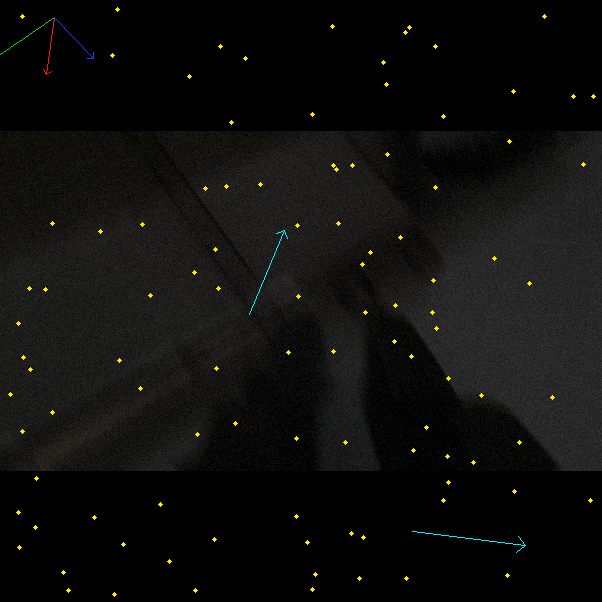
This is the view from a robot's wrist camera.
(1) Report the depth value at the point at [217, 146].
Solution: About 0.158 m from the camera.
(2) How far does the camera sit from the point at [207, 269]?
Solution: Around 0.136 m.
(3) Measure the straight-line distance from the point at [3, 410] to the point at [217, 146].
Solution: Close to 0.107 m.
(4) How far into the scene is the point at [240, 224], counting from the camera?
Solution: Looks like 0.145 m.
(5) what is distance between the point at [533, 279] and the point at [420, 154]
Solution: ~0.061 m
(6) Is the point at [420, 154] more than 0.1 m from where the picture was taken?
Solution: Yes.
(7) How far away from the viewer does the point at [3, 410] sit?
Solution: That's 0.107 m.
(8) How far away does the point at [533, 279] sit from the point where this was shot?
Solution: Somewhere near 0.159 m.
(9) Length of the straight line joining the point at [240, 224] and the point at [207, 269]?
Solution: Straight line: 0.020 m.
